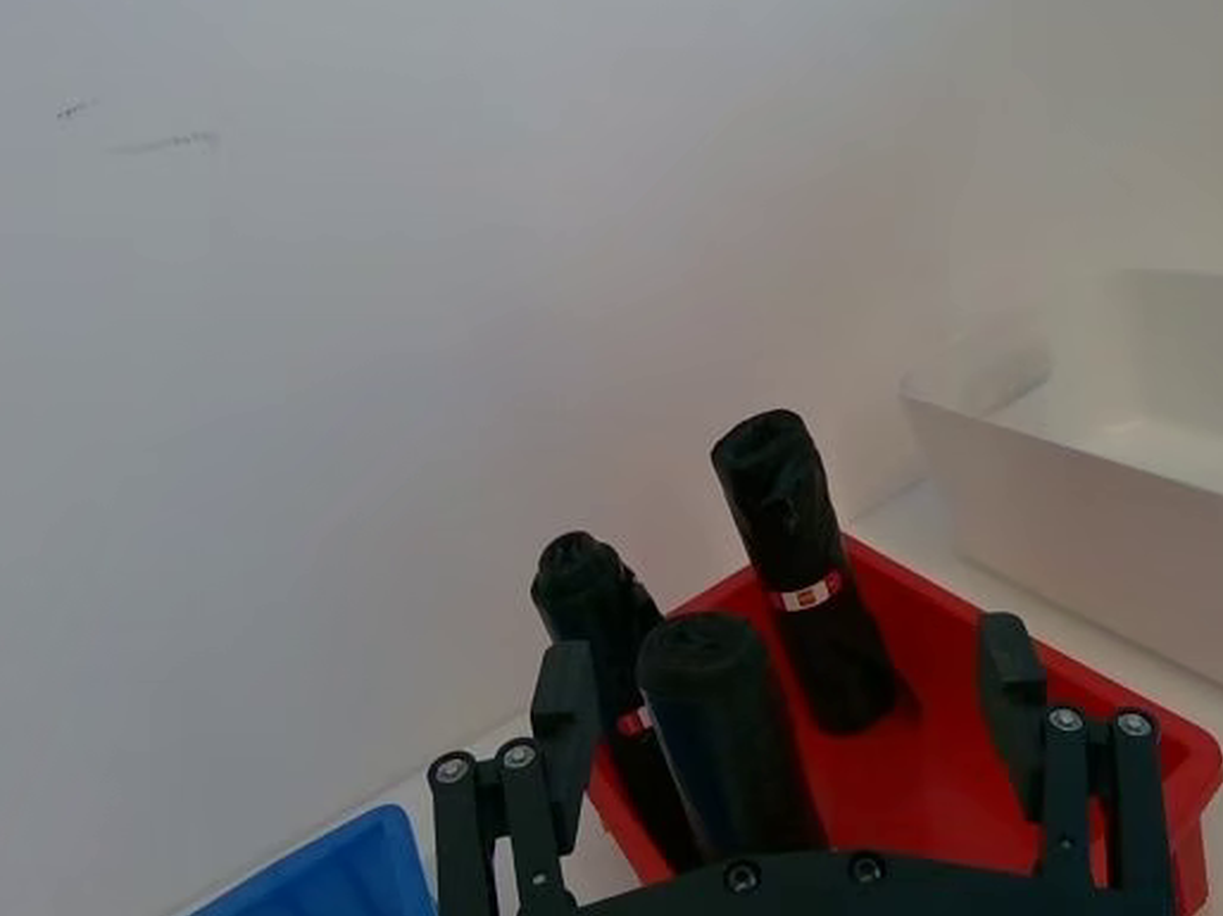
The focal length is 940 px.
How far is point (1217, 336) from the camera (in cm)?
56.3
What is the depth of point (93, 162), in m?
0.40
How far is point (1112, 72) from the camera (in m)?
0.68
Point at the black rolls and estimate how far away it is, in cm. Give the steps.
Position in the image: (731, 733)
Edges: (667, 759), (786, 719)
Span in pixels = sqrt((786 - 667)**2 + (759 - 719)**2) = 126 px
Physical span ~ 3.8 cm
Depth = focal length * physical span / span in pixels = 940 * 3.8 / 126 = 28.3 cm
